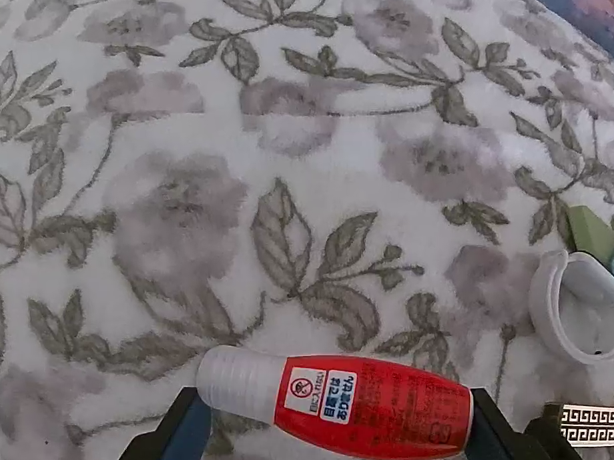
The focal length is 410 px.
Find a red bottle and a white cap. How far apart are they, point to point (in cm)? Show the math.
Red bottle: pixel (349, 405), depth ≈ 9.8 cm
White cap: pixel (237, 381), depth ≈ 10.2 cm
Offset in the image plane ≈ 2.9 cm
Depth offset = 10.2 - 9.8 = 0.4 cm
Straight-line distance = √(offset in the image plane² + depth offset²) = √(2.9² + 0.4²) = 2.9 cm
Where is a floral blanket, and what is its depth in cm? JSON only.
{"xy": [189, 117], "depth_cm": 18.1}
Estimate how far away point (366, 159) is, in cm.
18.9
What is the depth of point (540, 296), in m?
0.173
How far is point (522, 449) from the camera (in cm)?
7.9
